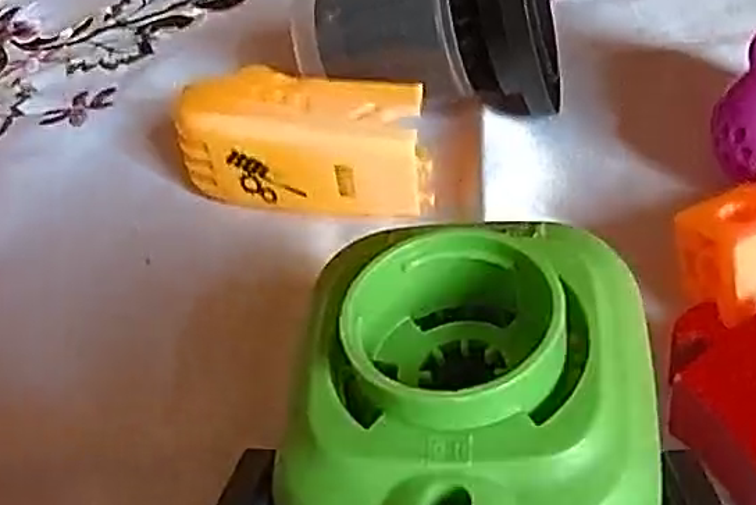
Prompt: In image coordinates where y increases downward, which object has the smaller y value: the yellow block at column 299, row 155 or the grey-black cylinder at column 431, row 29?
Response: the grey-black cylinder

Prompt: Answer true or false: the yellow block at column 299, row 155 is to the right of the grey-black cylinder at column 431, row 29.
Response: false

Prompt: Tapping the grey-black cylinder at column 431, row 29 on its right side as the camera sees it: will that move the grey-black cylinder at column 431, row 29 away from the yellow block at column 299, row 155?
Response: no

